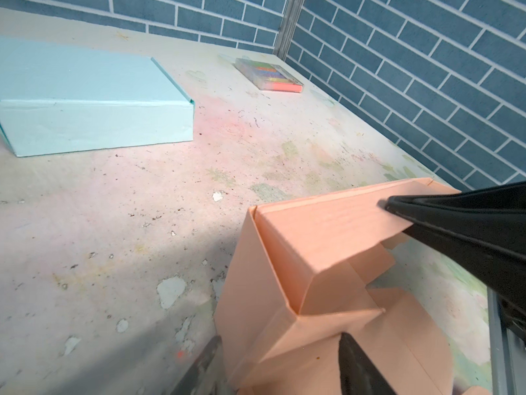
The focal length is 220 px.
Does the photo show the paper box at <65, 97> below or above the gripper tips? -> above
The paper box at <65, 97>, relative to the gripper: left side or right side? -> left
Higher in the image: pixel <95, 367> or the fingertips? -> the fingertips
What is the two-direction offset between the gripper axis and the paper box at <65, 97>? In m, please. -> 0.171 to the left, then 0.087 up
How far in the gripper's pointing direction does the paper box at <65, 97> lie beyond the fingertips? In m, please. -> 0.142
